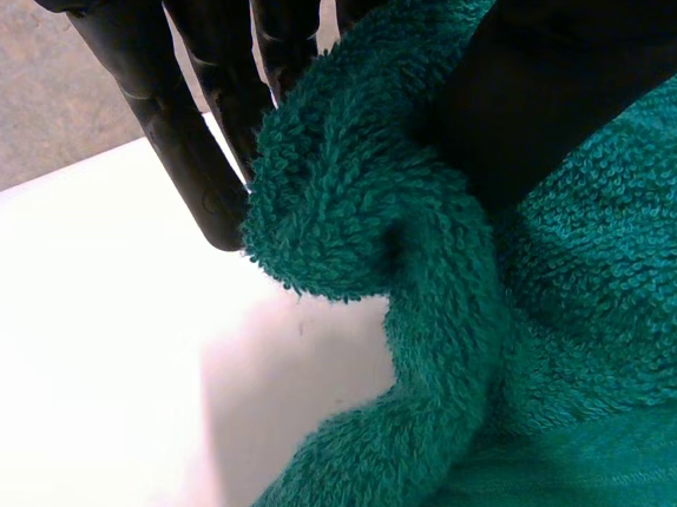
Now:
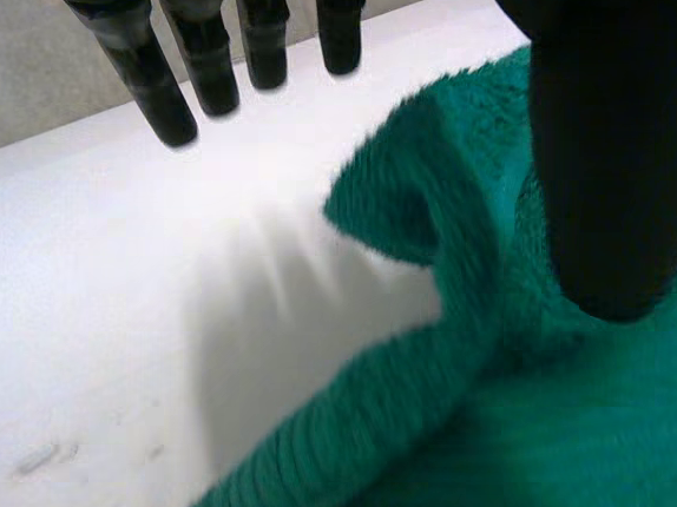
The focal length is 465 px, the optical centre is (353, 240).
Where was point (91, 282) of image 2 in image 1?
[38, 367]
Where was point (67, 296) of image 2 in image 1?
[10, 385]
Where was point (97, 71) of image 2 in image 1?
[67, 123]
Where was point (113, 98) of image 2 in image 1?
[85, 149]
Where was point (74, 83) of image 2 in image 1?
[43, 135]
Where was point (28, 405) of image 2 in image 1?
out of view
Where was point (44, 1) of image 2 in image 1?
[10, 55]
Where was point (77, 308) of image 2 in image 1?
[18, 401]
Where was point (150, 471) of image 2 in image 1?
out of view
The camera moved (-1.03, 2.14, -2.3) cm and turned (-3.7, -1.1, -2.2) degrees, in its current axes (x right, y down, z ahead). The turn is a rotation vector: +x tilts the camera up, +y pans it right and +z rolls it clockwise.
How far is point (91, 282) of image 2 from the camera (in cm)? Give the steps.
Match in image 1: (38, 367)
Lens distortion: small
Without the rotation = (38, 367) rotated by (3.7, 1.1, 2.2) degrees = (51, 322)
Shift in x = 51 − 91 = -40 px
Pixels from centre = 51 − 353 = -302 px
Depth = (focal length × move right − pixels from centre × move ahead) / shift = (465 × (-1.03) − (-302) × (-2.3)) / (-40) = (-478.95 − 694.6) / (-40) = -1173.55 / (-40) = 29.3 cm
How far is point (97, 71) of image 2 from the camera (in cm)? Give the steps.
Match in image 1: (67, 123)
Lens distortion: small
Without the rotation = (67, 123) rotated by (3.7, 1.1, 2.2) degrees = (79, 81)
Shift in x = 79 − 97 = -18 px
Pixels from centre = 79 − 353 = -274 px
Depth = (focal length × move right − pixels from centre × move ahead) / shift = (465 × (-1.03) − (-274) × (-2.3)) / (-18) = (-478.95 − 630.2) / (-18) = -1109.15 / (-18) = 61.6 cm
